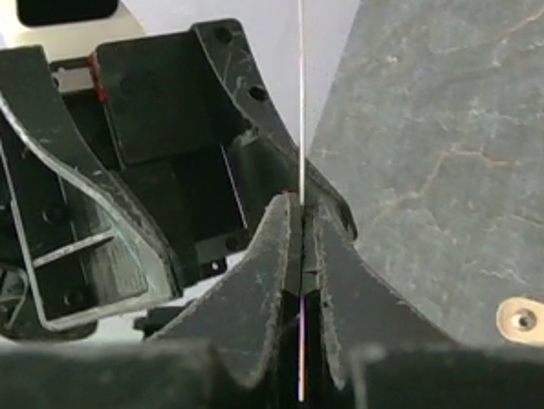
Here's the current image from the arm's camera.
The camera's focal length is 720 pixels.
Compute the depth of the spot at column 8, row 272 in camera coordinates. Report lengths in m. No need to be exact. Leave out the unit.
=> 0.38
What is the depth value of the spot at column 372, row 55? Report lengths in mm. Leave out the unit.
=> 669
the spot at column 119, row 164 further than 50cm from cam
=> no
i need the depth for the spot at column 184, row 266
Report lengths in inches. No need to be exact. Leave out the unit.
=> 11
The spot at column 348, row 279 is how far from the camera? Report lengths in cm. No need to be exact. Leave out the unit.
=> 10
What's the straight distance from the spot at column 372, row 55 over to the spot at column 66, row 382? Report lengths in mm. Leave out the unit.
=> 660
